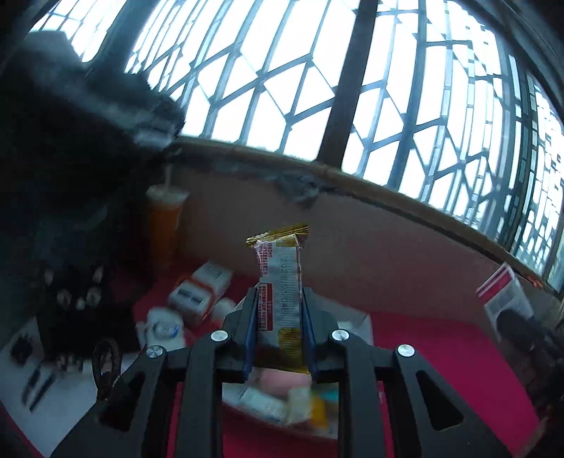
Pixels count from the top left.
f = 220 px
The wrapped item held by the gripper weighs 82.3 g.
Q1. closest to cam between the spot at pixel column 374, row 61 and the spot at pixel column 232, row 411?
A1. spot at pixel column 232, row 411

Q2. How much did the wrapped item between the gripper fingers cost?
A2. I can't tell its price from the photo.

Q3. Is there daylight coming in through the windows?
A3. Yes, bright daylight.

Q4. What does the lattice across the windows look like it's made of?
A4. The lattice looks like it's made of metal.

Q5. Judging by depth only, is the snack bar at pixel column 280, row 282 nearer to the viewer than the spot at pixel column 161, row 162? (Y/N)
A5. Y

Q6. Which of the spot at pixel column 433, row 315 and the spot at pixel column 156, row 269 is at the front, depth-wise?
A6. spot at pixel column 156, row 269

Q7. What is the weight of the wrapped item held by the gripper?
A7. 82.3 g

